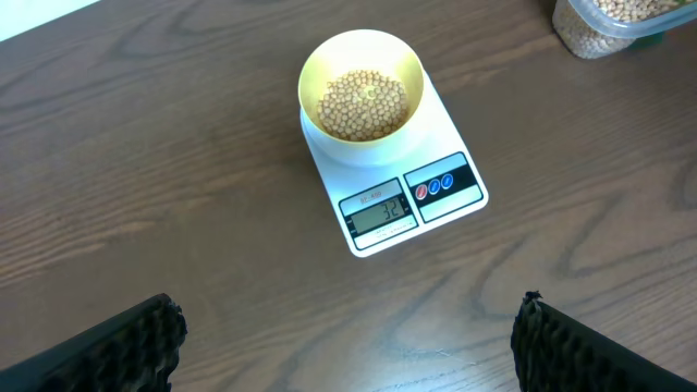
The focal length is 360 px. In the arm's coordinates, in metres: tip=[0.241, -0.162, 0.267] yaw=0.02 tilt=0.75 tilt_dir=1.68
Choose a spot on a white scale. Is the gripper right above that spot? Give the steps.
White scale: at (400, 197)
Spot straight below the gripper: (371, 307)
Gap right in the picture ≈ 0.030 m
Gap up in the picture ≈ 0.108 m
Picture right, in the arm's axes = (cos(yaw), sin(yaw)) = (cos(0.02), sin(0.02)) = (1.000, 0.020)
Picture up, in the arm's axes = (-sin(yaw), cos(yaw)) = (-0.020, 1.000)
Move = gap right × picture right + gap up × picture up = 0.030 × (1.000, 0.020) + 0.108 × (-0.020, 1.000) = (0.028, 0.109) m
Goal = tip + move = (0.241, -0.162) + (0.028, 0.109) = (0.269, -0.053) m
Length of the move = √(0.028² + 0.109²) = 0.113 m
Lined up (within 0.02 m)? 0.113 ≥ 0.02, so no
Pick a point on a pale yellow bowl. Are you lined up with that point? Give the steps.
Pale yellow bowl: at (362, 49)
Spot straight below the gripper: (371, 307)
Gap right in the picture ≈ -0.006 m
Gap up in the picture ≈ 0.250 m
Picture right, in the arm's axes = (cos(yaw), sin(yaw)) = (cos(0.02), sin(0.02)) = (1.000, 0.020)
Picture up, in the arm's axes = (-sin(yaw), cos(yaw)) = (-0.020, 1.000)
Move = gap right × picture right + gap up × picture up = -0.006 × (1.000, 0.020) + 0.250 × (-0.020, 1.000) = (-0.011, 0.250) m
Goal = tip + move = (0.241, -0.162) + (-0.011, 0.250) = (0.230, 0.088) m
Length of the move = √((-0.011)² + 0.250²) = 0.250 m
Lined up (within 0.02 m)? 0.250 ≥ 0.02, so no
